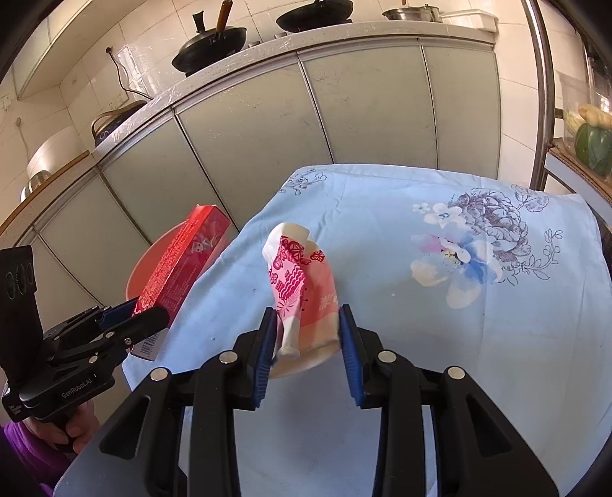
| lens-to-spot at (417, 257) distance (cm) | 22 |
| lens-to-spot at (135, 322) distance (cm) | 12 |
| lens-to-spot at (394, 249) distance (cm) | 24 |
